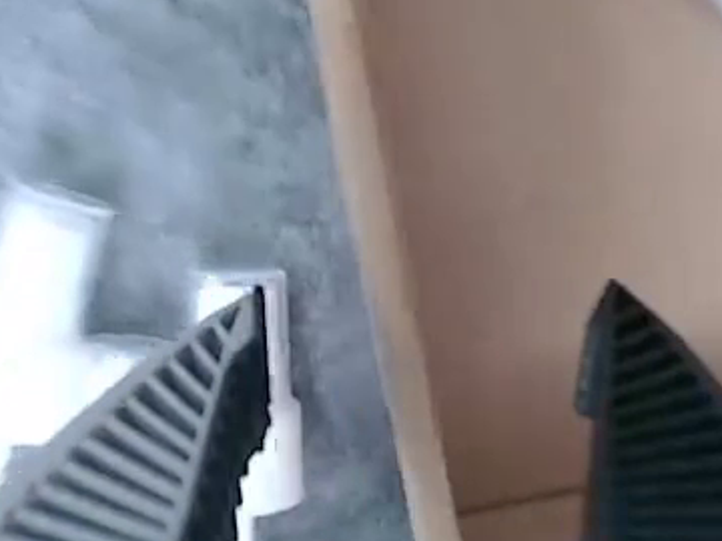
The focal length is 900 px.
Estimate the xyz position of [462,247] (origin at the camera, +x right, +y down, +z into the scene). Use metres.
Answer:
(0.022, -0.005, 0.196)

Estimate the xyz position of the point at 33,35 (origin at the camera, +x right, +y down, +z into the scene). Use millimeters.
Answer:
(-58, -42, 159)

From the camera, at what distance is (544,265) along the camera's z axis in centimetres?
19.7

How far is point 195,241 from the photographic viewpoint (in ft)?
0.547

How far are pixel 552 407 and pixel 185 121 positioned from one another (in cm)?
10.1

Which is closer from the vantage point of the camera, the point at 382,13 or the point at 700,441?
the point at 700,441

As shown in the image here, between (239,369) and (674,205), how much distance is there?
0.122 m

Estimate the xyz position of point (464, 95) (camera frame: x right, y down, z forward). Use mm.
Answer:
(22, -38, 191)

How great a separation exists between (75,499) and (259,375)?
0.112ft

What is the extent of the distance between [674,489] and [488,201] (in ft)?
0.357

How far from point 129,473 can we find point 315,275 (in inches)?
3.06

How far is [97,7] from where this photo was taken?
0.159 metres

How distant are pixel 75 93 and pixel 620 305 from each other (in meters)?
0.101

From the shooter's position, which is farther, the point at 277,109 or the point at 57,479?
the point at 277,109

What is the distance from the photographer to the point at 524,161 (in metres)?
0.194

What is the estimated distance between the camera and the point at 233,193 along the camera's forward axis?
0.165m

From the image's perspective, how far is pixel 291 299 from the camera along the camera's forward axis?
6.71 inches

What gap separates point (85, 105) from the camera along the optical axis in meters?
0.161

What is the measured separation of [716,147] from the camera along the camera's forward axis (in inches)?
7.72

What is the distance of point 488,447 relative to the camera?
0.661 feet

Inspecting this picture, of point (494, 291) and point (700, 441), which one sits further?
point (494, 291)
